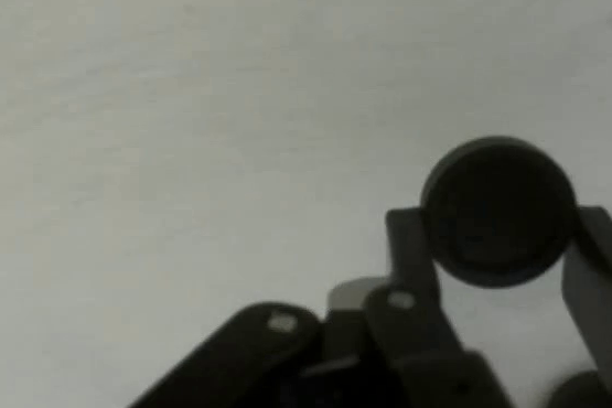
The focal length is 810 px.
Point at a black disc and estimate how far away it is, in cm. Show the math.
Pixel: (500, 199)
Edges: (426, 226), (573, 197)
Size in the image = √((573 − 426)² + (226 − 197)²) = 150 px
True size ≈ 2.9 cm
Distance = focal length × true size ÷ size in the image = 810 × 2.9 ÷ 150 = 15.7 cm
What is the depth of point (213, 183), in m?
0.201
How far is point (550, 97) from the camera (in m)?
0.198
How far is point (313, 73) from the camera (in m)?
0.193
